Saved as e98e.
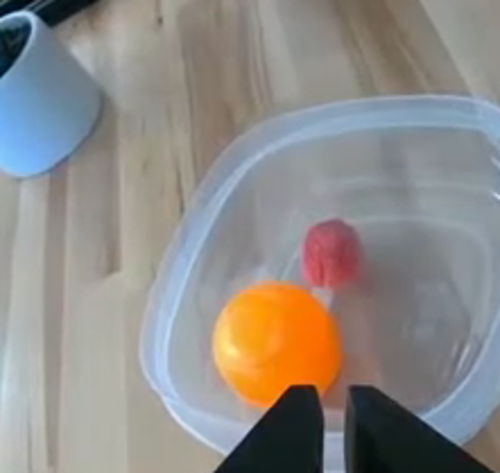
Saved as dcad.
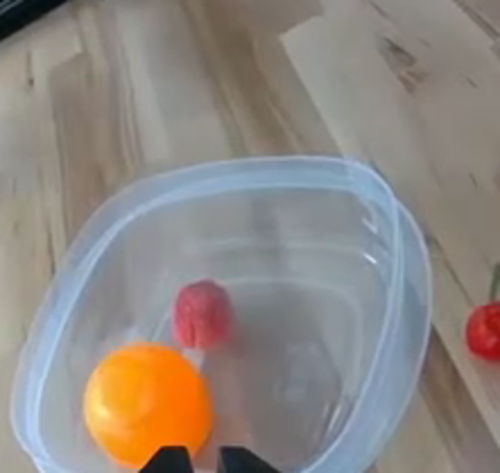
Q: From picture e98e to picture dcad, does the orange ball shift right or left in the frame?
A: left
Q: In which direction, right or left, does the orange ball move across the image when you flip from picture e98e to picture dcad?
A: left
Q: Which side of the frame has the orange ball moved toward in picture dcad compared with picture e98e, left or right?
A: left
